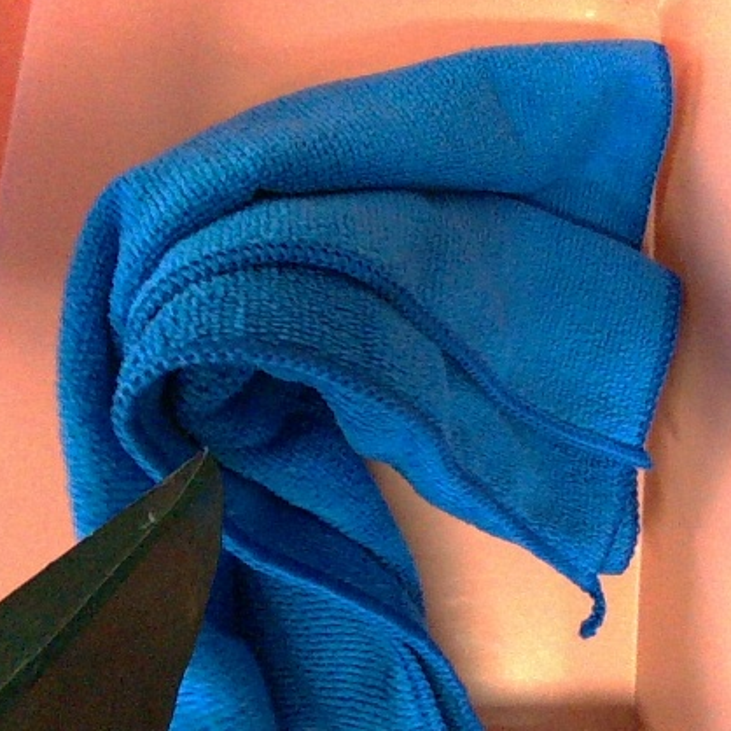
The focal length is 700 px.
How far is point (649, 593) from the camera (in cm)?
23.9
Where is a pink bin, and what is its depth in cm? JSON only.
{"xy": [70, 30], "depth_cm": 24.3}
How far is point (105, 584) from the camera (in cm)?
7.1
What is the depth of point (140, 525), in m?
0.080
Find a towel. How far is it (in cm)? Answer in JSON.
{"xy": [390, 268], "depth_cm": 17.0}
